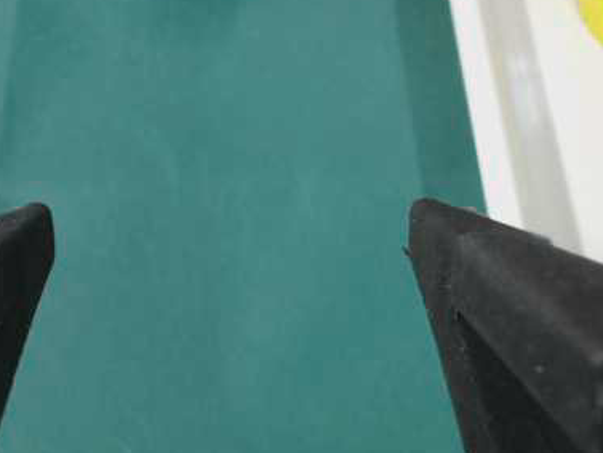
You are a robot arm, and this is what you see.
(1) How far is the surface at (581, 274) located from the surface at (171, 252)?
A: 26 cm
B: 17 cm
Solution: A
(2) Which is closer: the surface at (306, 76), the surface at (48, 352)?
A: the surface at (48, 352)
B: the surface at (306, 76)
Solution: A
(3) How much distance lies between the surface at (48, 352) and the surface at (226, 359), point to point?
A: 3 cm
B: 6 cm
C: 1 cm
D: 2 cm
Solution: B
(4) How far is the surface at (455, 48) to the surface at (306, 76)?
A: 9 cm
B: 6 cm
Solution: B
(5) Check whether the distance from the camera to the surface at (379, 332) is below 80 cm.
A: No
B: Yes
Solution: B
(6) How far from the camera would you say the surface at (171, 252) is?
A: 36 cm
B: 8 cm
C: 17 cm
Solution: A
